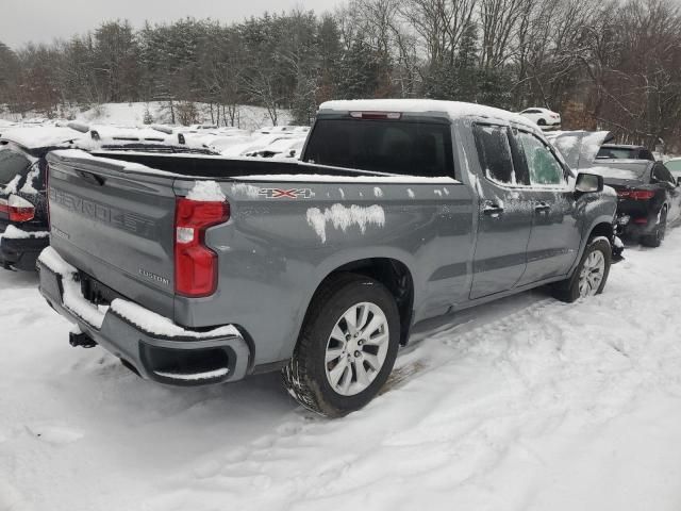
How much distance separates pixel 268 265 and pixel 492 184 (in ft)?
6.94

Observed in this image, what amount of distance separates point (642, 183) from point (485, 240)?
22.0 ft

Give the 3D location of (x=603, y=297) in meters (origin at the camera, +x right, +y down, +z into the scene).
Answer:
(3.05, 0.49, 5.62)

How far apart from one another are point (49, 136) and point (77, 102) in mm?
67937

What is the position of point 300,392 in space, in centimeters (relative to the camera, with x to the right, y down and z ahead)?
(-23, 79, 281)

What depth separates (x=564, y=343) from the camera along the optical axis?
13.5 ft

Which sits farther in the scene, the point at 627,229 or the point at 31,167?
the point at 627,229

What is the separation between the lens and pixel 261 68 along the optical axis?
5459 centimetres

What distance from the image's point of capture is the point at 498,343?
4.11 m

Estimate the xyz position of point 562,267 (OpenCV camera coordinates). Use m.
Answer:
(2.24, 0.12, 4.90)

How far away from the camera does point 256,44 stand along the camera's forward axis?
6066 centimetres

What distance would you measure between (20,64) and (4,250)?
84.3 metres

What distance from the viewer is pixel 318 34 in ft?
177

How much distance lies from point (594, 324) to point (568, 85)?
43358 mm

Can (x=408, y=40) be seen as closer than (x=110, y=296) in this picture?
No

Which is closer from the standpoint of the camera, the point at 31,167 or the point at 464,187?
the point at 464,187

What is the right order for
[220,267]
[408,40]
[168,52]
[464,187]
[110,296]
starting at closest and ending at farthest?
[220,267], [110,296], [464,187], [408,40], [168,52]

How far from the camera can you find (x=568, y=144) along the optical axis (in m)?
9.73

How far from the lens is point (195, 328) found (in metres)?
2.24

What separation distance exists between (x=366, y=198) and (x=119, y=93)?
2886 inches

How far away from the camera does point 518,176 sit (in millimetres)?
4090

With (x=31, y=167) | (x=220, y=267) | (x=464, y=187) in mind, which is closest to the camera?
(x=220, y=267)

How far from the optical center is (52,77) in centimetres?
6397
